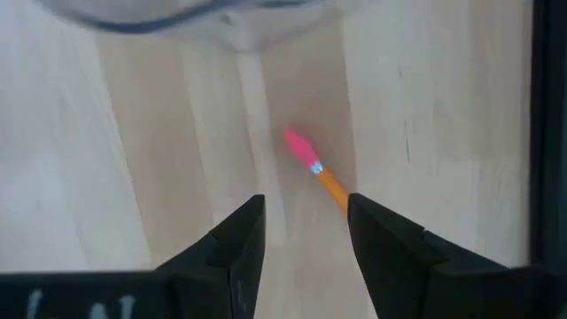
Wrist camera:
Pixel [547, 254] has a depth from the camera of 16.9 cm.
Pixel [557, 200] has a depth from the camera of 16.1 cm.
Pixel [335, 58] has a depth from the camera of 16.5 cm.
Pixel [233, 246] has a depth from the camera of 6.6 cm.
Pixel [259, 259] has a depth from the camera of 8.9 cm.
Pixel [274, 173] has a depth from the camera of 18.1 cm.
